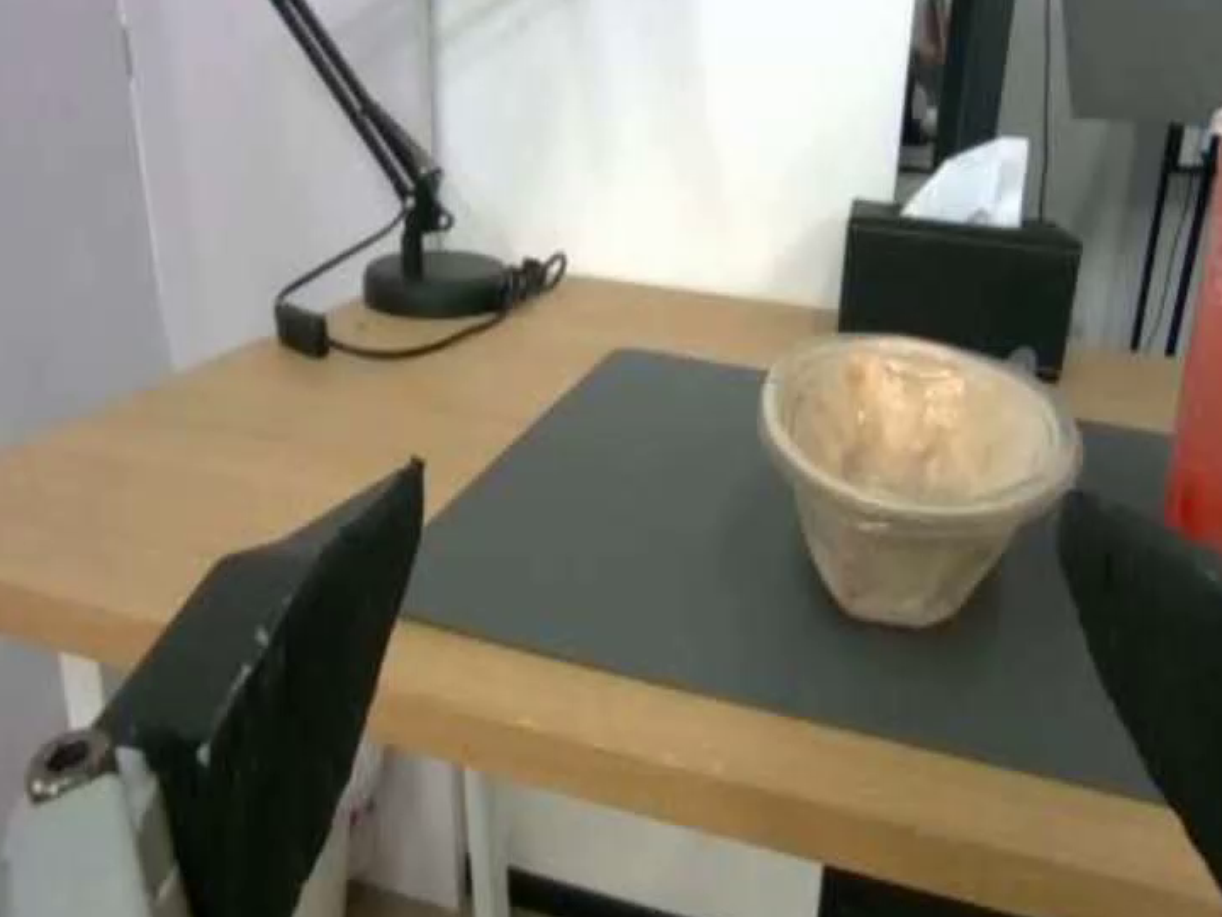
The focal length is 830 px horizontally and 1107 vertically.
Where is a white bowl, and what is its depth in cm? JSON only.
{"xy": [915, 450], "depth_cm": 47.3}
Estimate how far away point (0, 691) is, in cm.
90.4
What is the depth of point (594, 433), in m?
0.556
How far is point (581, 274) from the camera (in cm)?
97.5
